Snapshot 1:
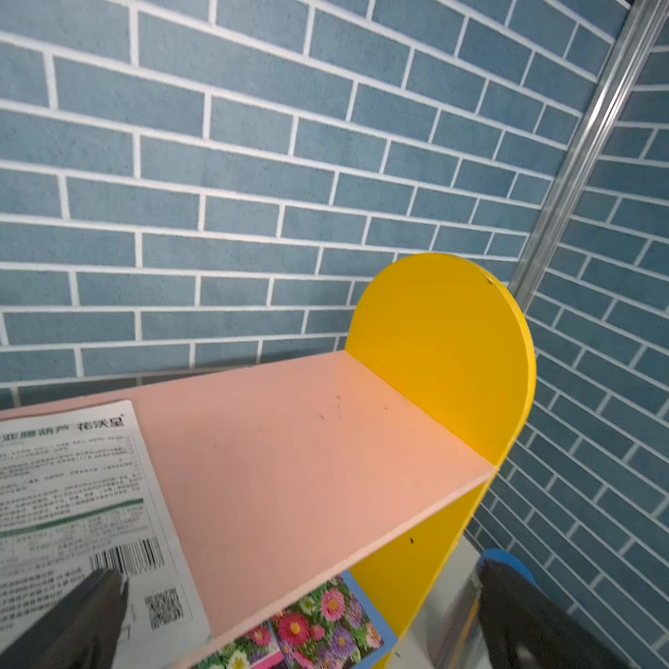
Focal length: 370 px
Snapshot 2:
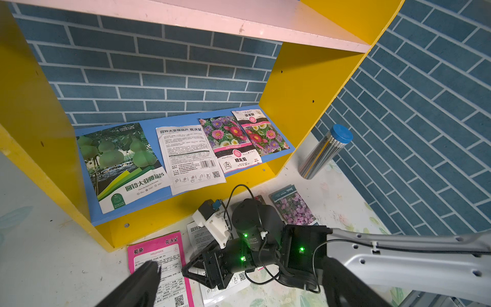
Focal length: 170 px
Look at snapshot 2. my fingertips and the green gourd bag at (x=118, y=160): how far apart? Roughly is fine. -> 0.33 m
